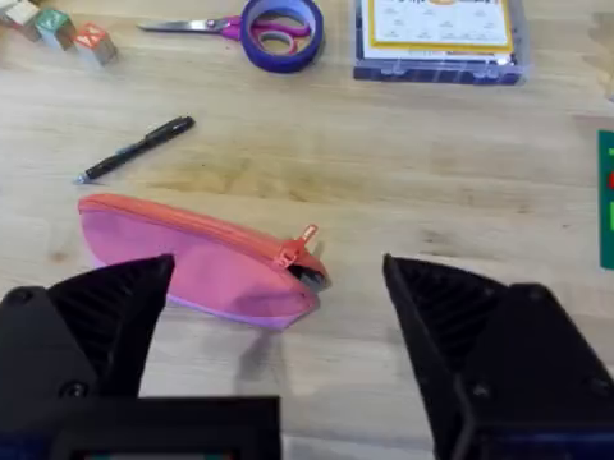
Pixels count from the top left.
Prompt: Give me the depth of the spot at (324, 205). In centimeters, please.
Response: Its depth is about 49.3 centimeters.

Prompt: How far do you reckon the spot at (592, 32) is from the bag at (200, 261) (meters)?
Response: Close to 0.548 meters.

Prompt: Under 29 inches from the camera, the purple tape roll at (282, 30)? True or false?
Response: true

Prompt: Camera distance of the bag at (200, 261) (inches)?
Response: It's 15.6 inches away.

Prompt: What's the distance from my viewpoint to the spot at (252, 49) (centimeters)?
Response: It's 52.7 centimeters away.

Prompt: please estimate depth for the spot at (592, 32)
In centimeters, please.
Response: 59.0 centimeters from the camera.

